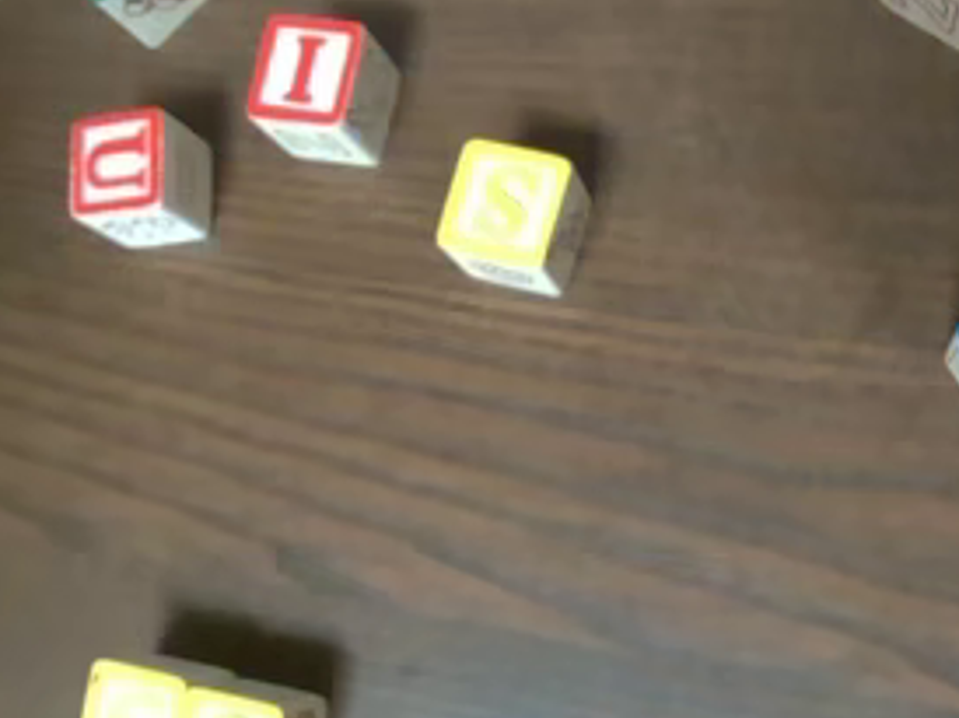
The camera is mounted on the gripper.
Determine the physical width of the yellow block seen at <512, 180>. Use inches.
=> Around 1.1 inches across.
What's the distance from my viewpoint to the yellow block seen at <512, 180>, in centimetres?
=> I'd estimate 29.4 centimetres.
